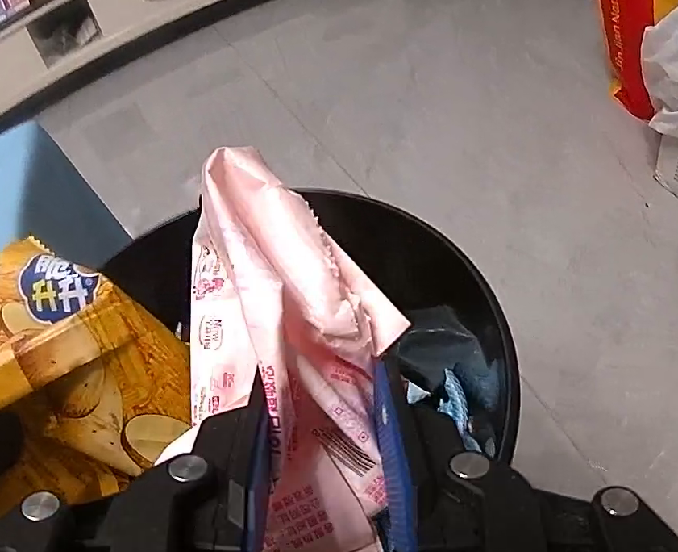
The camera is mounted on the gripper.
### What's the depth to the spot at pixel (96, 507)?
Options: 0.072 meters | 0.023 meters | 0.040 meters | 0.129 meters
0.072 meters

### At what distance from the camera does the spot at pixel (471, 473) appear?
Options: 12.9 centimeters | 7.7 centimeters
7.7 centimeters

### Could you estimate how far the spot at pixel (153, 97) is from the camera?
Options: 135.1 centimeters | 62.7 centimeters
135.1 centimeters

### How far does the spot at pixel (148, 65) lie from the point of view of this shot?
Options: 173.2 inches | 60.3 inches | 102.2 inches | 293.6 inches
60.3 inches

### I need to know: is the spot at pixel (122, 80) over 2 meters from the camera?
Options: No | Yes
No

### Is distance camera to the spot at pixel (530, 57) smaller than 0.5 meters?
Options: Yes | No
No

